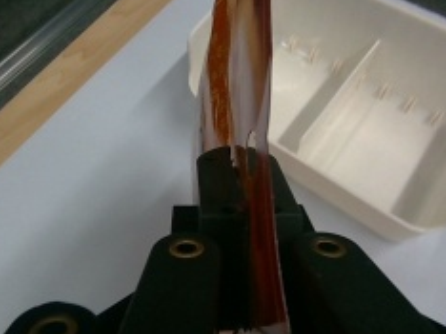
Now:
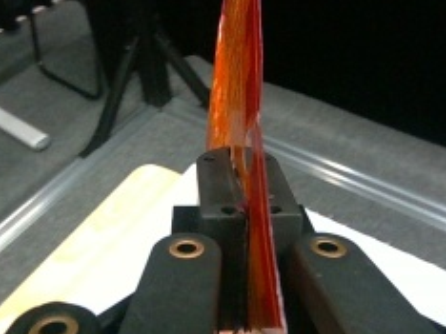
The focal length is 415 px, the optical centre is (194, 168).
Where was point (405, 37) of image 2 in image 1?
out of view
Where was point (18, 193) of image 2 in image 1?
[34, 17]
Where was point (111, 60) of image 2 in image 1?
out of view
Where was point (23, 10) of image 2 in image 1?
out of view
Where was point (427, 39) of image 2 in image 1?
out of view
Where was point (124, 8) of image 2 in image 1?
out of view
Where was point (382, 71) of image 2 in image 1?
out of view
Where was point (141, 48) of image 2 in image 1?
out of view
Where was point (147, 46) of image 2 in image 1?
out of view
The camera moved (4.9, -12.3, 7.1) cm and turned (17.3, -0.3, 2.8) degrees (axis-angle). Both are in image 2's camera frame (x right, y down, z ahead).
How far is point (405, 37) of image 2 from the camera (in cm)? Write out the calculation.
In image 1: out of view, so can't triangulate
Estimated depth ~ 107.2 cm
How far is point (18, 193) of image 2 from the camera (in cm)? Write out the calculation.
In image 1: (34, 17)
Lens distortion: small
Without the rotation = (34, 17) rotated by (-17.3, 0.3, -2.8) degrees = (42, 156)
Parallax in y = 156 - 193 = -37 px
Pixels from centre = 156 - 168 = -12 px
Depth = (focal length * move down - pixels from centre * move ahead) / parallax = (415 * (-12.3) - (-12) * 7.1) / (-37) = (-5104.5 - (-85.2)) / (-37) = -5019.3 / (-37) = 135.7 cm
